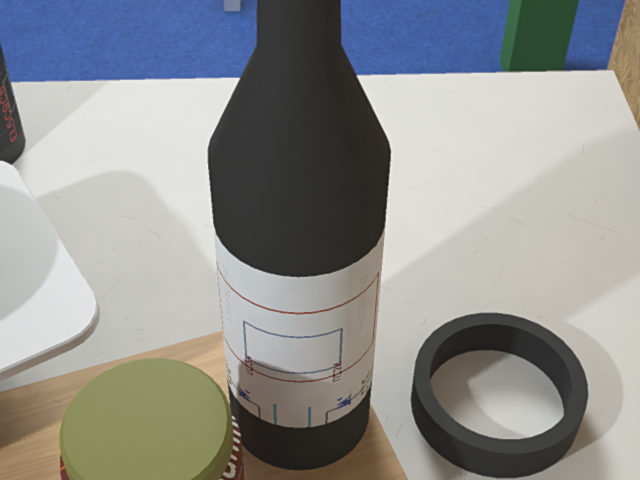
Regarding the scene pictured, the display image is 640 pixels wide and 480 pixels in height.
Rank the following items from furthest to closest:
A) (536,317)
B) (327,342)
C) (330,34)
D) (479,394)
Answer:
(536,317)
(479,394)
(327,342)
(330,34)

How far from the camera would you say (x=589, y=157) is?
27.23 inches

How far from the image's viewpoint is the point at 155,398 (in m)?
0.396

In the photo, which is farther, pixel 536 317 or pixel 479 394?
pixel 536 317

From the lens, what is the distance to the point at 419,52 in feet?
7.764

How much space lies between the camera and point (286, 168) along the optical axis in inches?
14.66

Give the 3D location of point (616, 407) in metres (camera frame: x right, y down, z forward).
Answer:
(0.164, 0.093, 0.544)

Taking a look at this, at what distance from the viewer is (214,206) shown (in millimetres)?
409

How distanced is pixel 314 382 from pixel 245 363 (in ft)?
0.111

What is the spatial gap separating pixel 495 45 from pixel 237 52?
62.6 centimetres

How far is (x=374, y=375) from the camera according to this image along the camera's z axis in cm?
55.7

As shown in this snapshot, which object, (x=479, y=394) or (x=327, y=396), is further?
(x=479, y=394)

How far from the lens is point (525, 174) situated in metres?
0.678

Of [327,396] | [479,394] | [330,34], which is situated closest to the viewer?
[330,34]

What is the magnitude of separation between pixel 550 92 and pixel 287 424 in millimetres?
381

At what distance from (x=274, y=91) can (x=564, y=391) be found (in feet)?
0.890

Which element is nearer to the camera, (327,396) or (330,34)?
(330,34)

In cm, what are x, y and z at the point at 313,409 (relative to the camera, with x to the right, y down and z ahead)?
(-0.3, 8.2, 47.4)

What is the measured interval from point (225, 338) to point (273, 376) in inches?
1.29

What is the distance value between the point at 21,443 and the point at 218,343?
12.1 centimetres

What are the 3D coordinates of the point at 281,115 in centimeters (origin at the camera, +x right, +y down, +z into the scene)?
(-1.4, -4.6, 36.5)

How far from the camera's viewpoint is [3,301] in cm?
48.8

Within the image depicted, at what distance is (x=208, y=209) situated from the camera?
0.650 m
